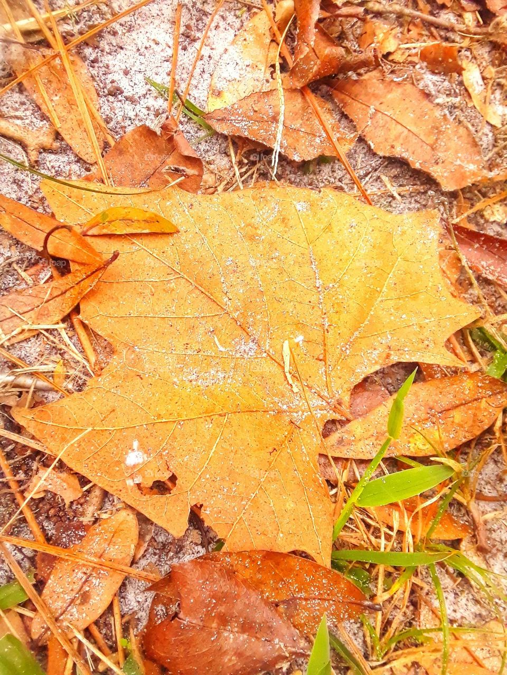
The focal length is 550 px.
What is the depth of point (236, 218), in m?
0.199
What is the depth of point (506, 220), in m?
0.236
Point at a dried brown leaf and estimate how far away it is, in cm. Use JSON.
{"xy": [411, 128], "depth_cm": 22.8}
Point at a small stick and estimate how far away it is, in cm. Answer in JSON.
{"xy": [118, 629], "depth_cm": 19.8}
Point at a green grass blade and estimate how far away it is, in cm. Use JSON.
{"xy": [392, 557], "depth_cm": 19.7}
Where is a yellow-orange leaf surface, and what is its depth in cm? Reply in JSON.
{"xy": [235, 350], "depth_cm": 19.7}
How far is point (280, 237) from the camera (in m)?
0.200
